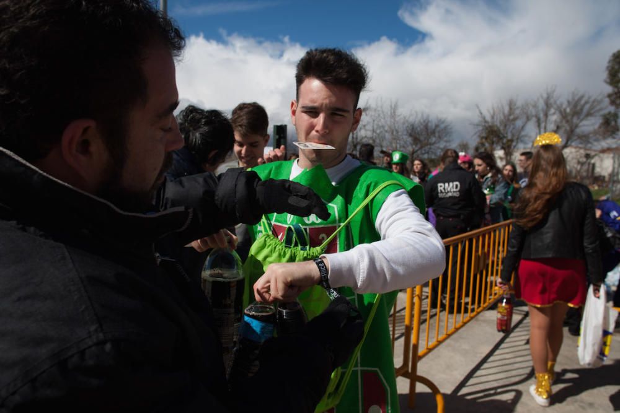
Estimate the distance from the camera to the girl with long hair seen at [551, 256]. about 3.22 m
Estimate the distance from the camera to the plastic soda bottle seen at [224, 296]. about 1.50 m
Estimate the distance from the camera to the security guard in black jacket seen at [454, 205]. about 4.92 m
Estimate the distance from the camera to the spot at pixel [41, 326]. about 1.02 m
